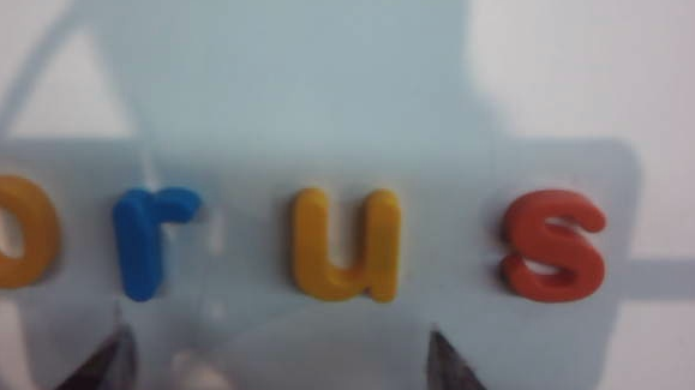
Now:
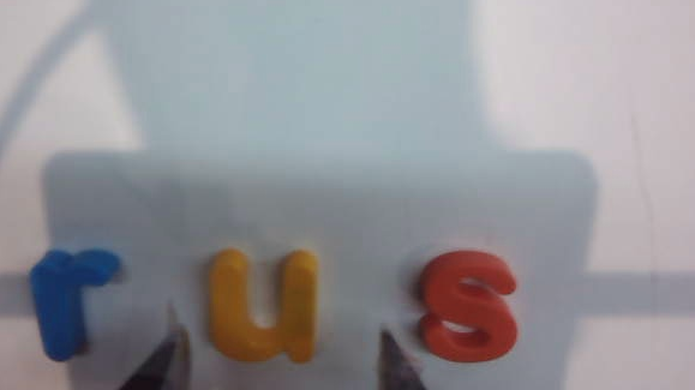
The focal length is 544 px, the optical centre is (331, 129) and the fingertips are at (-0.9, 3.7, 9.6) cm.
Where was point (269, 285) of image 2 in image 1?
[351, 225]
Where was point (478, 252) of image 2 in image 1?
[565, 191]
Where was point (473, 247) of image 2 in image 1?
[559, 187]
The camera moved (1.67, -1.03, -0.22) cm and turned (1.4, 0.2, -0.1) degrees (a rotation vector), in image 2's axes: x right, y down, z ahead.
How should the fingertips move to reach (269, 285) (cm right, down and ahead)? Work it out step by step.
Same point in image 1: (351, 225)
Lens distortion: small
Without the rotation = (351, 225) rotated by (-1.4, -0.2, 0.1) degrees = (349, 239)
Disparity in x = 349 - 269 = 80 px
Pixels from centre = 349 - 331 = 18 px
Depth = (focal length × move right - pixels from centre × move ahead) / disparity = (544 × 1.67 - 18 × (-0.22)) / 80 = (908.48 - (-3.96)) / 80 = 912.44 / 80 = 11.4 cm
Right of the camera = (x - centre x) × depth / focal length = (269 - 331) × 11.4 / 544 = -1.3 cm
Down from the camera = (y - centre y) × depth / focal length = (285 - 129) × 11.4 / 544 = 3.3 cm
Offset = (right, down, depth) - fingertips = (-1.3, 3.3, 11.4) - (-0.9, 3.7, 9.6) = (-0.4, -0.4, 1.8) cm
Would closing now pinch that exact spot? no
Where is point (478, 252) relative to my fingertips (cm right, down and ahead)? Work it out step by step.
Same point in image 1: (565, 191)
Lens distortion: small
Without the rotation = (565, 191) rotated by (-1.4, -0.2, 0.1) degrees = (563, 205)
Disparity in x = 563 - 478 = 85 px
Pixels from centre = 563 - 331 = 232 px
Depth = (focal length × move right - pixels from centre × move ahead) / disparity = (544 × 1.67 - 232 × (-0.22)) / 85 = (908.48 - (-51.04)) / 85 = 959.52 / 85 = 11.3 cm
Right of the camera = (x - centre x) × depth / focal length = (478 - 331) × 11.3 / 544 = 3.1 cm
Down from the camera = (y - centre y) × depth / focal length = (252 - 129) × 11.3 / 544 = 2.6 cm
Offset = (right, down, depth) - fingertips = (3.1, 2.6, 11.3) - (-0.9, 3.7, 9.6) = (4.0, -1.1, 1.7) cm
Would closing now pinch that exact spot? no
